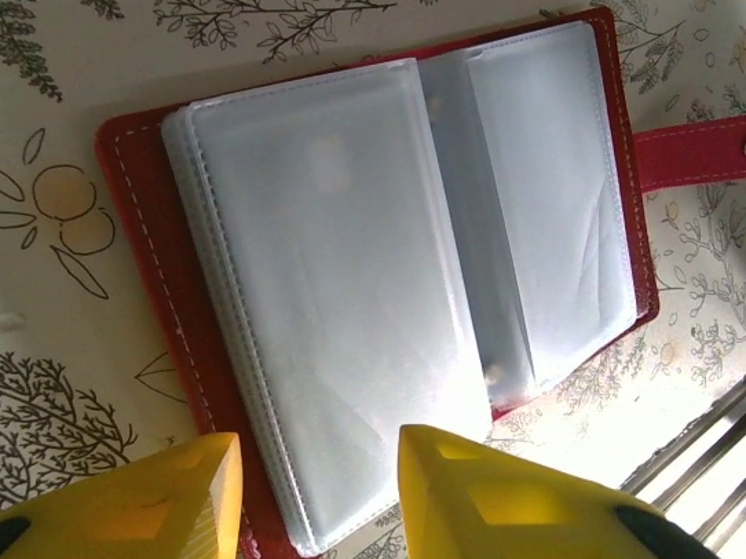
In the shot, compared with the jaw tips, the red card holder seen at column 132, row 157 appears higher.
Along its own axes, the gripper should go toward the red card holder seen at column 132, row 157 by 3 centimetres to the left and 5 centimetres up.
